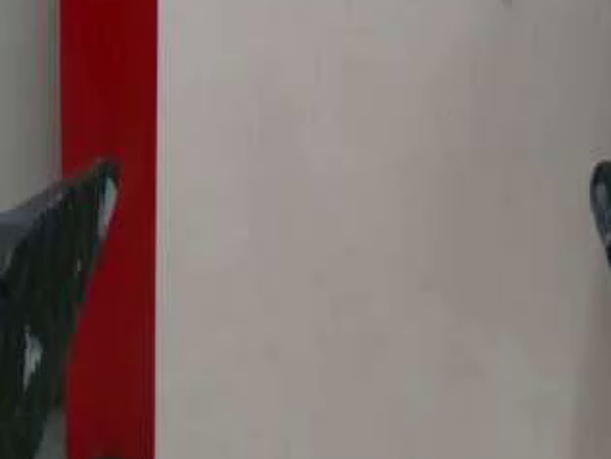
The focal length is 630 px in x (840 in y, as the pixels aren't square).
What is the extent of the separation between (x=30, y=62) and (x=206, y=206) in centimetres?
36.1

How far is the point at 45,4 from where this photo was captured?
0.754 meters

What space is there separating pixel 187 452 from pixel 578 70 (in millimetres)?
420

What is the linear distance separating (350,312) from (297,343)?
52 millimetres

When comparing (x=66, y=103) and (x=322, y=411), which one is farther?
(x=66, y=103)

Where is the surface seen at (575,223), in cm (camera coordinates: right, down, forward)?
(21.3, -0.4, 49.4)

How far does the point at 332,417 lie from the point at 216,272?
14.1 cm

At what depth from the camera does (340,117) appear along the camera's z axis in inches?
19.99

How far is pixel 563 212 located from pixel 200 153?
11.69 inches

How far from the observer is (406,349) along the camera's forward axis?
540 mm

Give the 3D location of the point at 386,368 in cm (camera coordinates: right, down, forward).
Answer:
(7.1, 8.9, 54.6)

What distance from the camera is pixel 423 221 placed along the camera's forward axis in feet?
1.688

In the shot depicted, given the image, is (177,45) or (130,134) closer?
(177,45)

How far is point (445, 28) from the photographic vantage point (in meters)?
0.480

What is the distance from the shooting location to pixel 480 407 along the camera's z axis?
1.768 ft

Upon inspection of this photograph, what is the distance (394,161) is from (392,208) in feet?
0.096

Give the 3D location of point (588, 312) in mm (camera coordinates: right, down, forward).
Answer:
(228, 50, 507)

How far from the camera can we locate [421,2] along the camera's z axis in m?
0.479

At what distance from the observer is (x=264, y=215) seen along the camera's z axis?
21.12 inches

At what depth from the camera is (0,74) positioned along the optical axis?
29.68 inches

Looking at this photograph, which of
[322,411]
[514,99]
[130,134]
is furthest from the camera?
[130,134]

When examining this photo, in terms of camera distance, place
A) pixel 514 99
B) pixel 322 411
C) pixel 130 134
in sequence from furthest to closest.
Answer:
pixel 130 134, pixel 322 411, pixel 514 99

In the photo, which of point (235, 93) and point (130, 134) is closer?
point (235, 93)
